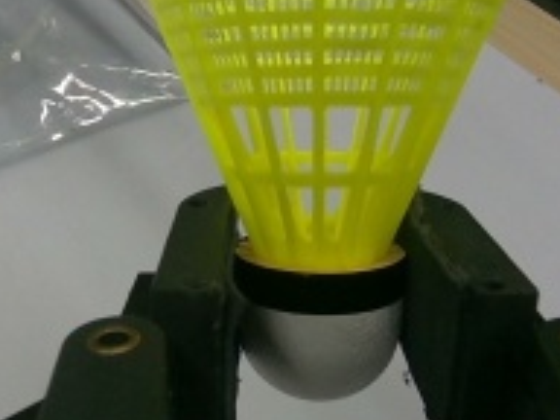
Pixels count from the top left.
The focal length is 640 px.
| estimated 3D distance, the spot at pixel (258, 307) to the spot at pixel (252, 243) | 0.01 m |
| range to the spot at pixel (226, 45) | 0.07 m |
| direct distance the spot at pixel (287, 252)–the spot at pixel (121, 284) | 0.14 m |
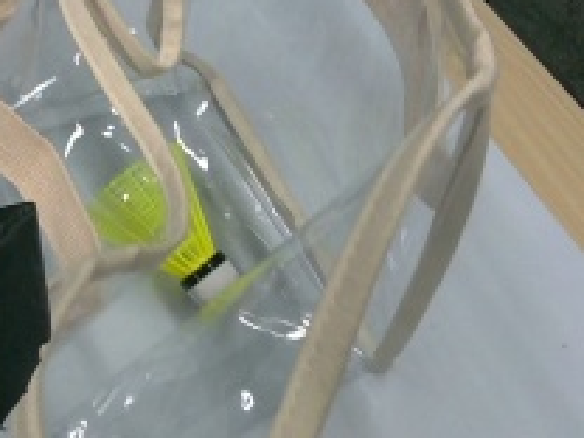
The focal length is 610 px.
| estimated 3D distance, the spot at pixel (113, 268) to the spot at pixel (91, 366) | 0.16 m |
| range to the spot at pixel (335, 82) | 0.39 m |
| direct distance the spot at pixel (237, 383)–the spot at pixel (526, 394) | 0.15 m |
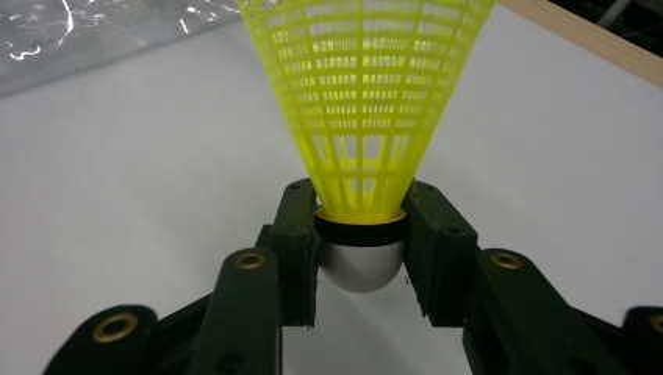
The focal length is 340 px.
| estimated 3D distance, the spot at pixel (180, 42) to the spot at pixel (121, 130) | 0.08 m |
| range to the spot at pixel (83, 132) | 0.17 m |
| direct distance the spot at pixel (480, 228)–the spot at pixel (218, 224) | 0.12 m |
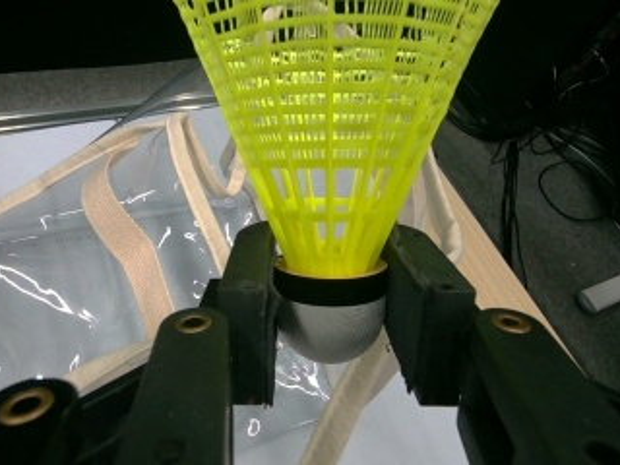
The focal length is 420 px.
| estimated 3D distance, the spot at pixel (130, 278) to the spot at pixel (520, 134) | 1.63 m |
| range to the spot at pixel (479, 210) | 1.35 m |
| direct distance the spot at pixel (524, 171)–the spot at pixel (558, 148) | 0.24 m |
